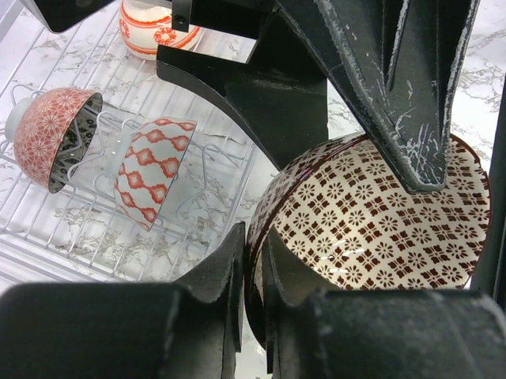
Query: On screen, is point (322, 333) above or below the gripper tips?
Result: In the frame, point (322, 333) is below the gripper tips.
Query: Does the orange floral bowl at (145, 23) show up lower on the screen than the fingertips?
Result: No.
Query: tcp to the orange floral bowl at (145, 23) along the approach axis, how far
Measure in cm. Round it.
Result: The orange floral bowl at (145, 23): 31 centimetres.
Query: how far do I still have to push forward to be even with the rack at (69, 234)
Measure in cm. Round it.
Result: 12 centimetres from the fingertips.
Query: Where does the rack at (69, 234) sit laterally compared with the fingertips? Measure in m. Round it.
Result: 0.23 metres left.
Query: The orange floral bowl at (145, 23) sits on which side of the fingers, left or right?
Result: Left, as far as I can tell.
